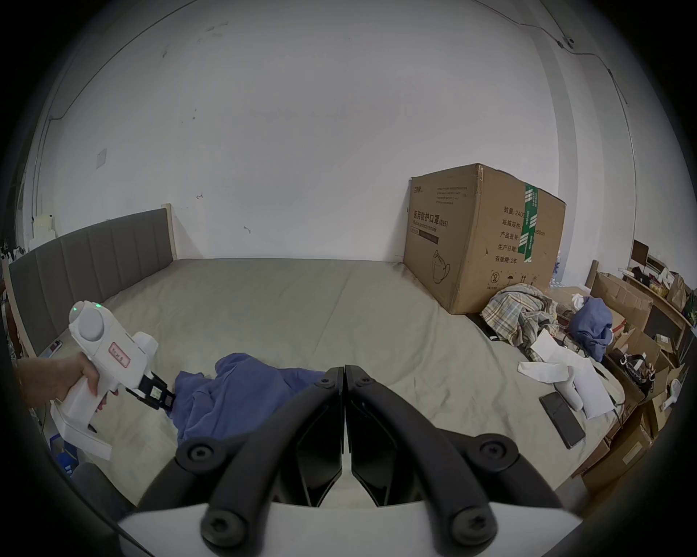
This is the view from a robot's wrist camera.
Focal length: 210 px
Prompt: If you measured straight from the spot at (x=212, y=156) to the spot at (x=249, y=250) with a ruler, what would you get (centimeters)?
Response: 63.9 centimeters

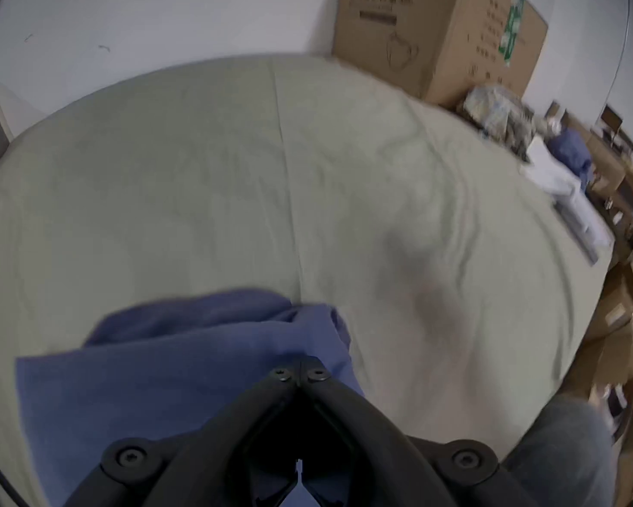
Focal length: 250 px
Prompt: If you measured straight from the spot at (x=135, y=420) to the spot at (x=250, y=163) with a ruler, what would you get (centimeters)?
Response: 26.6 centimeters

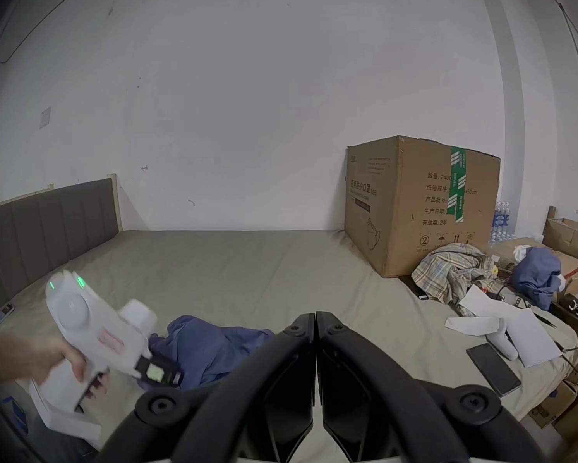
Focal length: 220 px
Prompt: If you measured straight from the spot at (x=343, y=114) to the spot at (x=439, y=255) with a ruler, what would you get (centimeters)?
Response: 91.6 centimeters

